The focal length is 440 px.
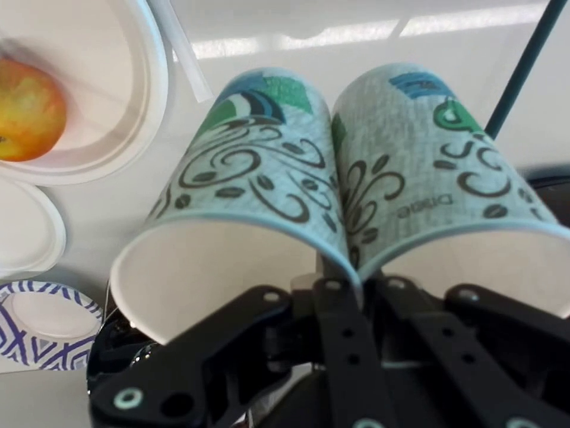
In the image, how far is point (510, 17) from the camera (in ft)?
1.145

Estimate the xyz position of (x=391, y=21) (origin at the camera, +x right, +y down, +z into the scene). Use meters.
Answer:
(0.082, -0.150, 0.344)

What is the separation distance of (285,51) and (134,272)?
26.1cm

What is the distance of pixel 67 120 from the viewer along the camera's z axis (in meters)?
0.375

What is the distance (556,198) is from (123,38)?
1.284 ft

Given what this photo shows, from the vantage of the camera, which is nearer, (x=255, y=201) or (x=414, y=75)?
(x=255, y=201)

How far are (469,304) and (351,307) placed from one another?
0.033 meters

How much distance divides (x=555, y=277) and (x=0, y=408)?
62.3 centimetres

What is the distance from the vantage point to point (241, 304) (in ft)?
0.383

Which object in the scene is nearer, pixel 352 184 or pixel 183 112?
pixel 352 184

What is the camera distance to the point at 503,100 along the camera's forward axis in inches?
10.69

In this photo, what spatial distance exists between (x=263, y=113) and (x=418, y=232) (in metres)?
0.077

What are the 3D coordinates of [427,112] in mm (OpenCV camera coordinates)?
(53, -38, 167)

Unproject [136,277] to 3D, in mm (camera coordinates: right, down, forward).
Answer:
(-51, 22, 148)

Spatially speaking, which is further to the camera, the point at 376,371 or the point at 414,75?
the point at 414,75

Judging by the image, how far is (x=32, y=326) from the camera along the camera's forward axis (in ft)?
1.699

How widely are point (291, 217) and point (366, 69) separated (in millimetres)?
275

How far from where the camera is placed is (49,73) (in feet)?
1.150

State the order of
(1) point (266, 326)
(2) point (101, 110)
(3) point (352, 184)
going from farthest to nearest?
1. (2) point (101, 110)
2. (3) point (352, 184)
3. (1) point (266, 326)

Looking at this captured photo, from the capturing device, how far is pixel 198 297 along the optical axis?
17.2cm

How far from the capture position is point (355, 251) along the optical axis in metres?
0.143

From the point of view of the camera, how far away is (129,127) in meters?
0.377

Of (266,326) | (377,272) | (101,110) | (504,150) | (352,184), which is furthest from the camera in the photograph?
(504,150)
